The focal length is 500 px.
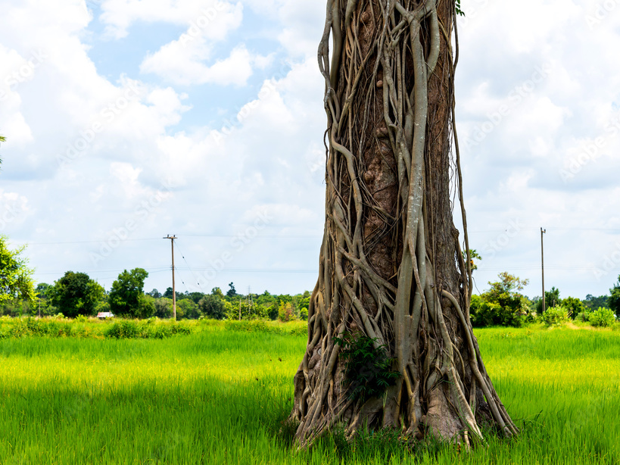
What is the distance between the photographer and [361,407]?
11.4 feet

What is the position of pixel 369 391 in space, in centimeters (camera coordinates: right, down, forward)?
(40, 106, 335)

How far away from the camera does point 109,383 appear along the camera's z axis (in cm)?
609

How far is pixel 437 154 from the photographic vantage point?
3.87 meters

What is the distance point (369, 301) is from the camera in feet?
11.8

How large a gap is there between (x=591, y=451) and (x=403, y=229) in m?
1.96

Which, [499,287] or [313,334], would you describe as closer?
[313,334]

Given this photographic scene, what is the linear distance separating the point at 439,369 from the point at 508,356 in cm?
699

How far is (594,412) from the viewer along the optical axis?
4.35 meters

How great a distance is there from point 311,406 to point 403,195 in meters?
1.66

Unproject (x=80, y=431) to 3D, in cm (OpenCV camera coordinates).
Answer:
(-179, 155, 385)

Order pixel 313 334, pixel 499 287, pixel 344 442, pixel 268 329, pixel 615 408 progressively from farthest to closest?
pixel 499 287
pixel 268 329
pixel 615 408
pixel 313 334
pixel 344 442

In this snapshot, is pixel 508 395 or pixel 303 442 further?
pixel 508 395

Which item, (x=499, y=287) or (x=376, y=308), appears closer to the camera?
(x=376, y=308)

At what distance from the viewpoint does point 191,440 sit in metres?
3.41

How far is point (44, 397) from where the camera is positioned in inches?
201

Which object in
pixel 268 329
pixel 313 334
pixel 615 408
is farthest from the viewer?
pixel 268 329

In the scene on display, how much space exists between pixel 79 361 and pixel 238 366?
306cm

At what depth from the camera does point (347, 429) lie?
341 cm

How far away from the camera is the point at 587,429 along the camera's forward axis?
3763 millimetres

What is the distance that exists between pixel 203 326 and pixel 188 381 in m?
12.6

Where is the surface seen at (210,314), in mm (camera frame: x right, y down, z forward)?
(-13117, 10872, 65790)

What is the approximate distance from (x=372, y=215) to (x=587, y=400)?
3157 mm
